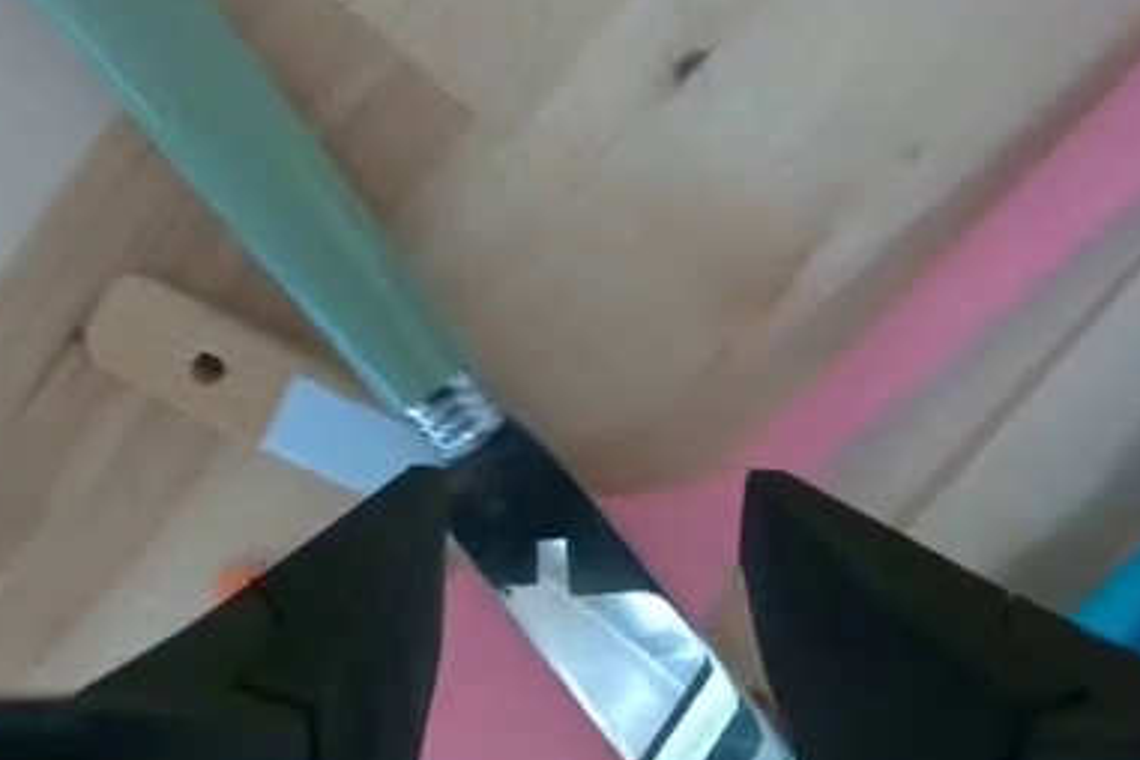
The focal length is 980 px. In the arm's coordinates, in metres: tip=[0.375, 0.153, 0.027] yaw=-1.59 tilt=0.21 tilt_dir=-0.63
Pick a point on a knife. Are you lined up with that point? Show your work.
Knife: pixel (357, 351)
Spot straight below the gripper: (570, 454)
Offset right in the picture ≈ -0.028 m
Offset up in the picture ≈ 0.014 m
Picture right, in the arm's axes = (cos(yaw), sin(yaw)) = (cos(-1.59), sin(-1.59)) = (-0.019, -1.000)
Picture up, in the arm's axes = (-sin(yaw), cos(yaw)) = (1.000, -0.019)
Move = offset right × picture right + offset up × picture up = -0.028 × (-0.019, -1.000) + 0.014 × (1.000, -0.019) = (0.015, 0.028) m
Goal = tip + move = (0.375, 0.153) + (0.015, 0.028) = (0.390, 0.181) m
Length of the move = √(0.015² + 0.028²) = 0.032 m
Lined up (within 0.02 m)? 0.032 ≥ 0.02, so no
